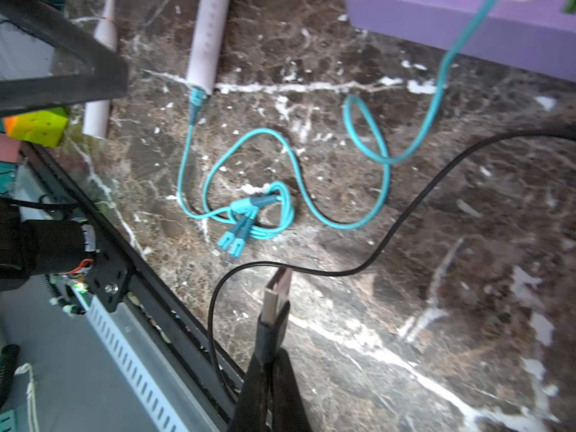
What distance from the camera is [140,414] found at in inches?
10.05

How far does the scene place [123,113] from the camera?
0.289 metres

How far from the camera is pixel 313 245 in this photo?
0.187 meters

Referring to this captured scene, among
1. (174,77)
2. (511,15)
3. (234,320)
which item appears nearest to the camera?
(511,15)

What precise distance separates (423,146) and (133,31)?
34.5cm

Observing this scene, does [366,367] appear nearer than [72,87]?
No

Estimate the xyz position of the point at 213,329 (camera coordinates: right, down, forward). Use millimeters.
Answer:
(-72, 101, 223)

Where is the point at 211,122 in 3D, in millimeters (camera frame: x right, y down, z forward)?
(-75, -84, 231)

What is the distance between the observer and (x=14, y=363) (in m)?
0.379

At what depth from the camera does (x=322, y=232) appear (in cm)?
18.5

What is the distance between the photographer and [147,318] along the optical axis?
263 millimetres

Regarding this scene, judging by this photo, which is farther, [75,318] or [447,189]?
[75,318]

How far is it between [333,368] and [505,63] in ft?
0.659

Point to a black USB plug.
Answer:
(274, 310)

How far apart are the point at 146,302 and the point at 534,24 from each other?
0.351 meters

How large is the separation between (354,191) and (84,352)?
400mm

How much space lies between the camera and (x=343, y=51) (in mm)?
183

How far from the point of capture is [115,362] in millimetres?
277
